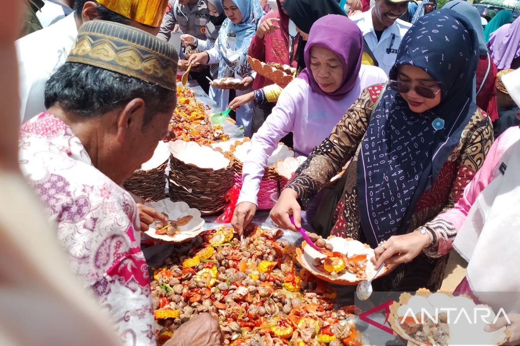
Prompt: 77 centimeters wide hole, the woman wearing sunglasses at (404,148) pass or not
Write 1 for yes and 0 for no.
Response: 1

